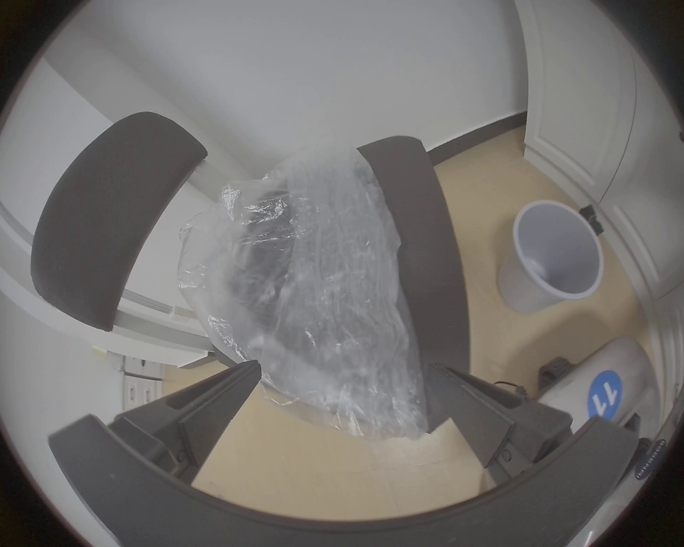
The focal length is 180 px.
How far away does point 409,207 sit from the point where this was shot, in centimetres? ~18.6 centimetres
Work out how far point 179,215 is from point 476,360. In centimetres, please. ~86.4 centimetres
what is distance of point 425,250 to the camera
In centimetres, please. ~15.8 centimetres
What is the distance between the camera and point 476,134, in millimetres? ~603 millimetres
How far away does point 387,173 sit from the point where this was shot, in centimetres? ~22.5 centimetres
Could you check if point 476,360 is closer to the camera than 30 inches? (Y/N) Y
